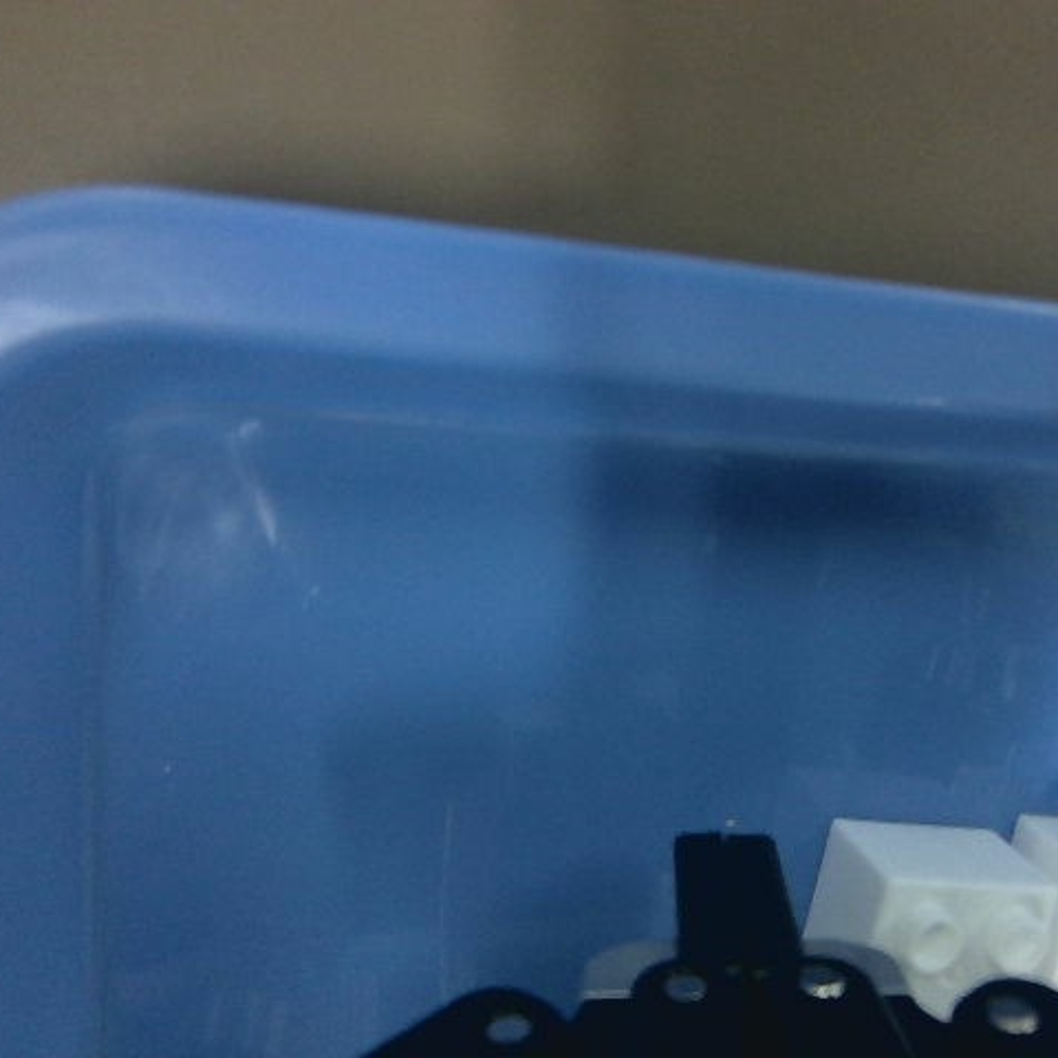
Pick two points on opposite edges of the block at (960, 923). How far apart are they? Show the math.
Actual size ~ 3.8 cm
Edge pixels: (815, 887), (1048, 946)
Apparent size = sqrt((1048 - 815)**2 + (946 - 887)**2) = 240 px
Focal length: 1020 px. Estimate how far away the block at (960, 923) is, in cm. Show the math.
Distance = focal length * actual size / apparent size = 1020 * 3.8 / 240 = 16.1 cm
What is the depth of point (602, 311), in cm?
11.2
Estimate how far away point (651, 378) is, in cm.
11.6
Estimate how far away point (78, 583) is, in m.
0.130
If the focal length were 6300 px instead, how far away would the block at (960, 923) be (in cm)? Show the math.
Distance = focal length * actual size / apparent size = 6300 * 3.8 / 240 = 99.8 cm
